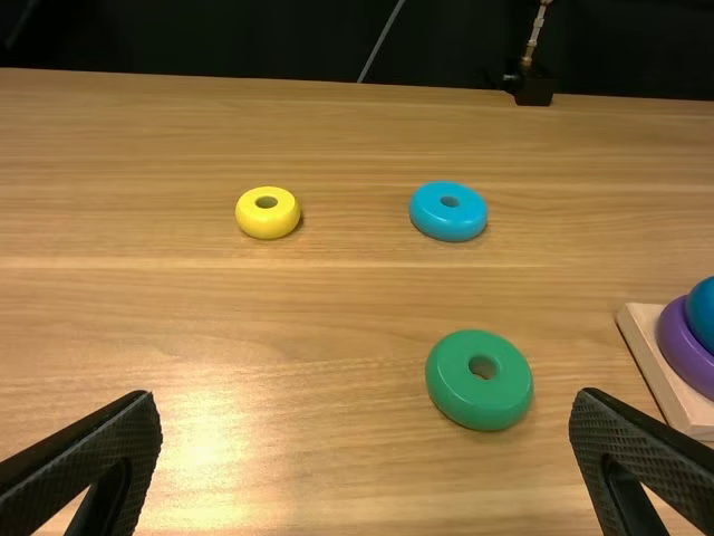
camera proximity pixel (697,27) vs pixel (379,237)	pixel (379,237)
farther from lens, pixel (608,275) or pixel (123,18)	pixel (123,18)
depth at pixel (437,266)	0.319 m
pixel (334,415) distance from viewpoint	0.227 m
